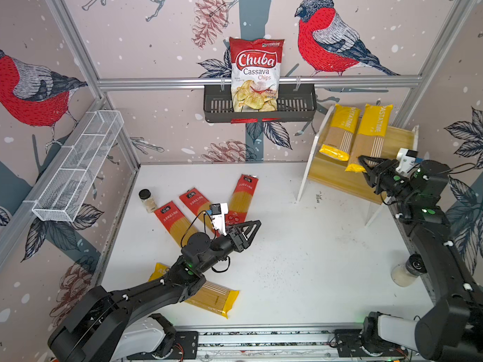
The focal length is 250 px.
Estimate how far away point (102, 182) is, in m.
1.009
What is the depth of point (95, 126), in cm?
90.7
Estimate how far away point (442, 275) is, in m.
0.458
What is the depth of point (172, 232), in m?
0.984
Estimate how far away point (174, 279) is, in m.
0.601
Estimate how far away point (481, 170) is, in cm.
71.1
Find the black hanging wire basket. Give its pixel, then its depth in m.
(296, 102), 0.959 m
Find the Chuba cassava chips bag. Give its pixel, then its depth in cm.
(256, 63), 85.5 cm
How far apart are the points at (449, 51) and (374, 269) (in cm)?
77.9
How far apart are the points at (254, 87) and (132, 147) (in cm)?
67.1
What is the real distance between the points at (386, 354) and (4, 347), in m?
0.981
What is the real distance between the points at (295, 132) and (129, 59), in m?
0.726
